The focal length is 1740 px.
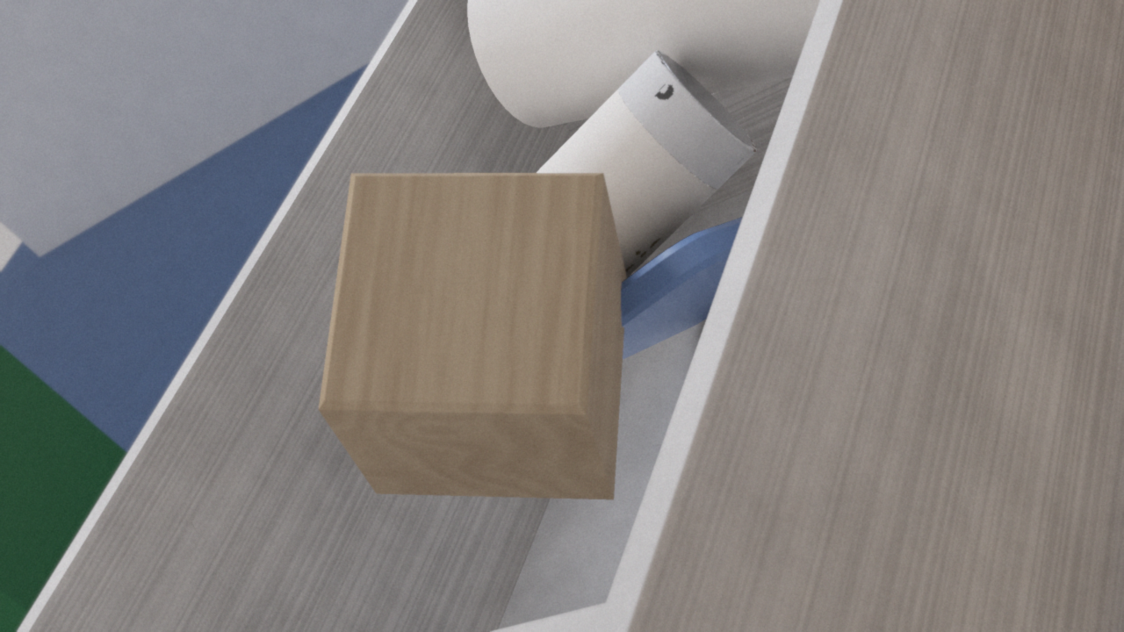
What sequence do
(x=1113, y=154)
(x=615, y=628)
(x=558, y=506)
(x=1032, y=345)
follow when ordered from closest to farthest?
(x=615, y=628) → (x=1032, y=345) → (x=1113, y=154) → (x=558, y=506)

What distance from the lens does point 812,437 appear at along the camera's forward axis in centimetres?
27.9

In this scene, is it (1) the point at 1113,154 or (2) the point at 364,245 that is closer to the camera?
(2) the point at 364,245

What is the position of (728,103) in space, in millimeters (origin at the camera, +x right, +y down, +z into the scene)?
(52, -67, 547)

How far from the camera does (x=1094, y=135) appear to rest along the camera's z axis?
396mm

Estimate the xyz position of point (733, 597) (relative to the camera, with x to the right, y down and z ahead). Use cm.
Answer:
(2.5, 4.1, 25.2)

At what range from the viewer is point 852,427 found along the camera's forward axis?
0.288m

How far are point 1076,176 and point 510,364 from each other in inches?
5.39

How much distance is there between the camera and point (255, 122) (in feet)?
15.608

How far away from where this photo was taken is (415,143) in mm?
520

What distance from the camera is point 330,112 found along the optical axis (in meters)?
4.380

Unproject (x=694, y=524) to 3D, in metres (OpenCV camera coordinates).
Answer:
(0.019, 0.030, 0.250)

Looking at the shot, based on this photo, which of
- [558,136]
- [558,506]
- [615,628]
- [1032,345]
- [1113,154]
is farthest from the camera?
[558,136]

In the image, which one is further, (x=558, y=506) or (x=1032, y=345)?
(x=558, y=506)

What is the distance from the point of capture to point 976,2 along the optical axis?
0.371 metres

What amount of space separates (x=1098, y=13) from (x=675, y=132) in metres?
0.113

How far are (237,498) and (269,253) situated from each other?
0.228 feet

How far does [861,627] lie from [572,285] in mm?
99

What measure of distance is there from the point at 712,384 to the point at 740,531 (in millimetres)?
23

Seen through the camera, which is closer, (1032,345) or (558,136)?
(1032,345)

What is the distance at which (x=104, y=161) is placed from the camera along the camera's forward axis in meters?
5.070

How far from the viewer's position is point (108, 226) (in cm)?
515.0

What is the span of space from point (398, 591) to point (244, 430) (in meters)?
0.062
